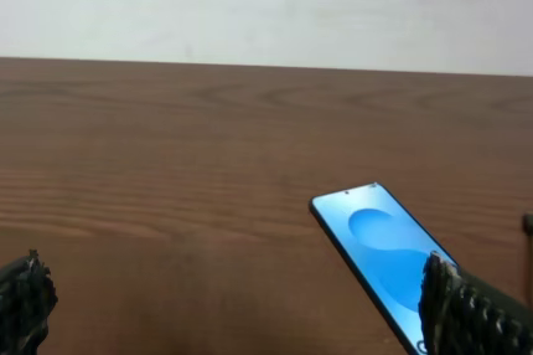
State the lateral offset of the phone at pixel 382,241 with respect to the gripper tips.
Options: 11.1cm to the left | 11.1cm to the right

11.1cm to the right

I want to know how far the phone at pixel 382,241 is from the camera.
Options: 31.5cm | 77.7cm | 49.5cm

31.5cm

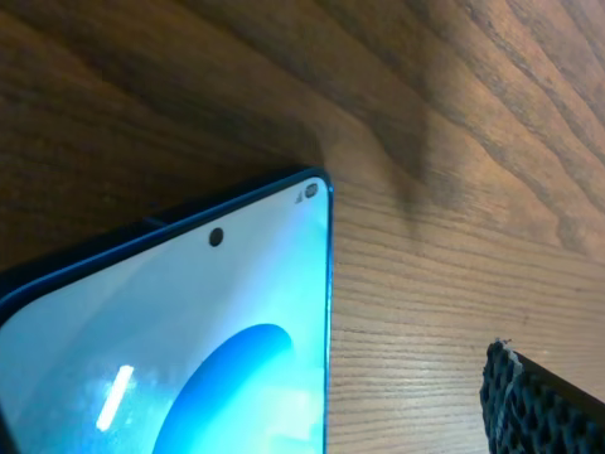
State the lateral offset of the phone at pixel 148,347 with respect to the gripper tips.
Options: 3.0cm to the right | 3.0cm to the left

3.0cm to the left

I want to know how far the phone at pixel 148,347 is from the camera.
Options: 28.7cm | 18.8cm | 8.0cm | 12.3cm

8.0cm

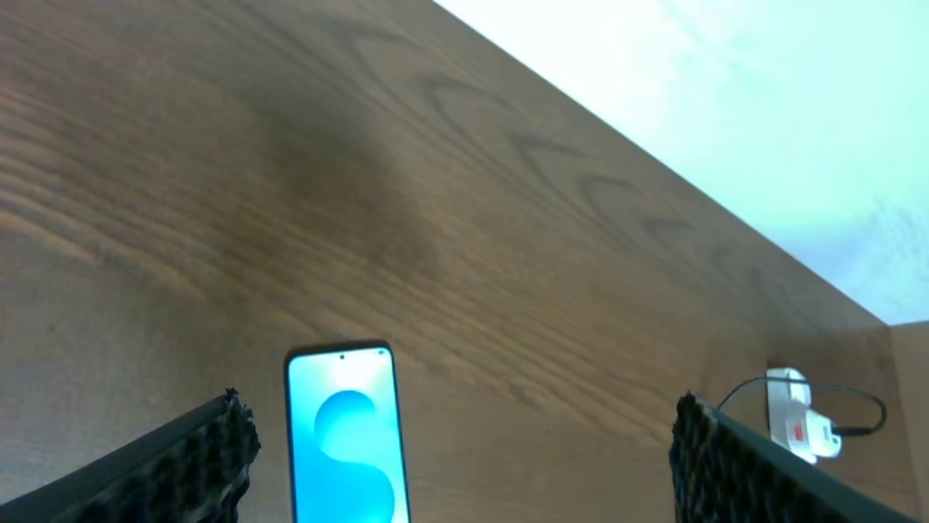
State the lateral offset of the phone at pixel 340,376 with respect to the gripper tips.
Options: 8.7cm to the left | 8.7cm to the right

8.7cm to the left

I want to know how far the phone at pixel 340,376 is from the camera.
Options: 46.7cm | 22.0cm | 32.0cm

32.0cm

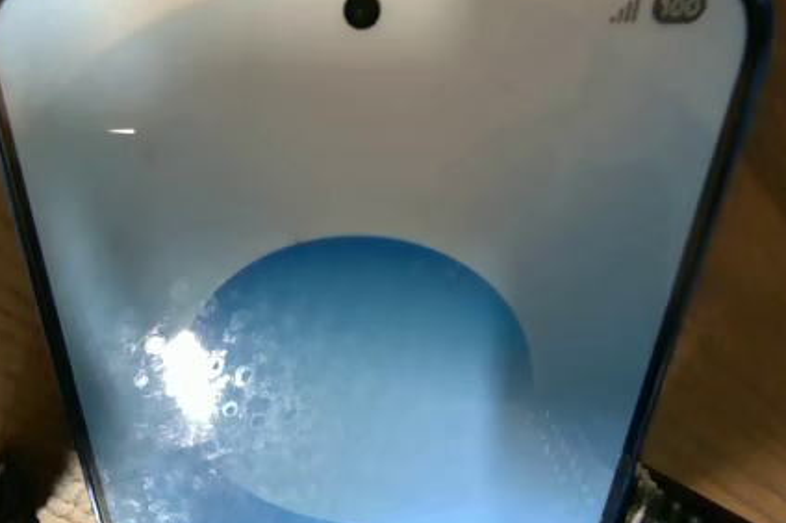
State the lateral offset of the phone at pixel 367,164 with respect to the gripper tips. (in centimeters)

0.7cm to the right

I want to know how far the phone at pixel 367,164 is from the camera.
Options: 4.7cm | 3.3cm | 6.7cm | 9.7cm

6.7cm

